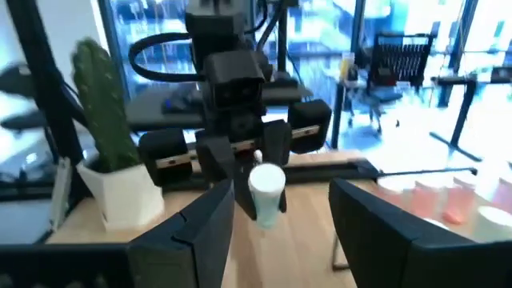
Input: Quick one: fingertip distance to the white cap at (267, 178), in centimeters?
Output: About 7.8 cm from the white cap at (267, 178).
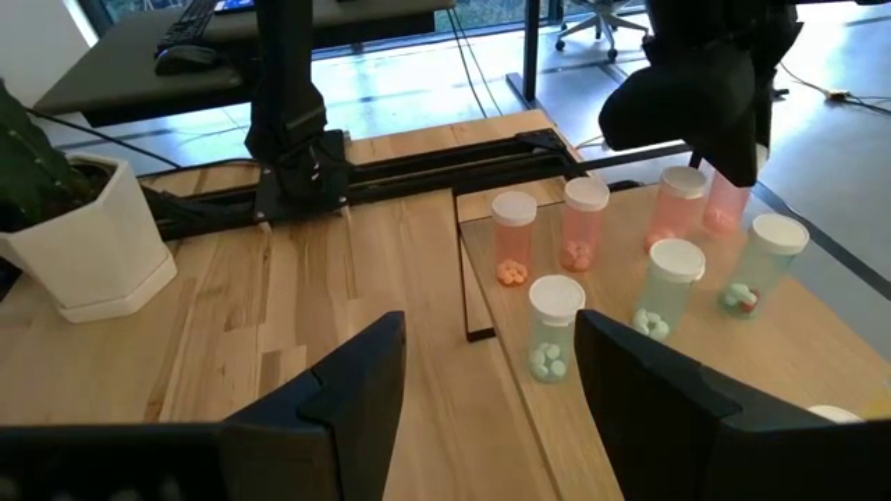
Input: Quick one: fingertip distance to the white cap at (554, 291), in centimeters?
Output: About 11.3 cm from the white cap at (554, 291).
